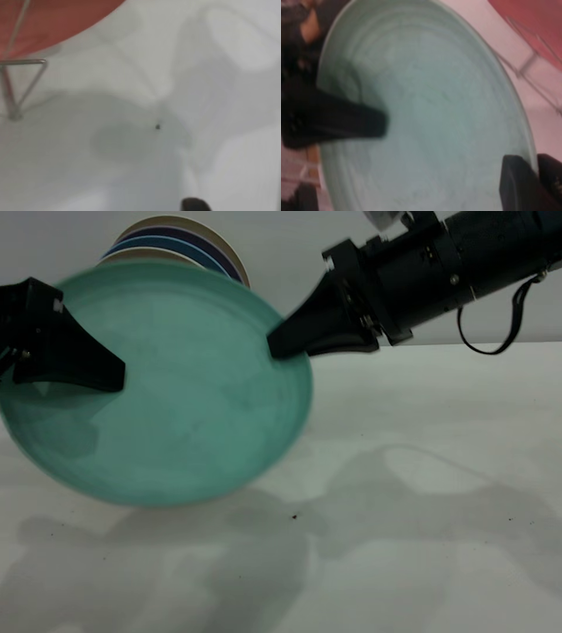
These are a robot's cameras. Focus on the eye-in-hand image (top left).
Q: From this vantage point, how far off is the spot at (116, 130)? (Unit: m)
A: I'd estimate 0.339 m.
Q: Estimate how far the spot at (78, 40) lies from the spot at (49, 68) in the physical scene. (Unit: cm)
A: I'd say 3.8 cm.
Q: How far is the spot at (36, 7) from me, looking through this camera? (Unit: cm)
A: Depth: 27.8 cm.
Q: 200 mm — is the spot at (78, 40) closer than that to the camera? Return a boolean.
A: false
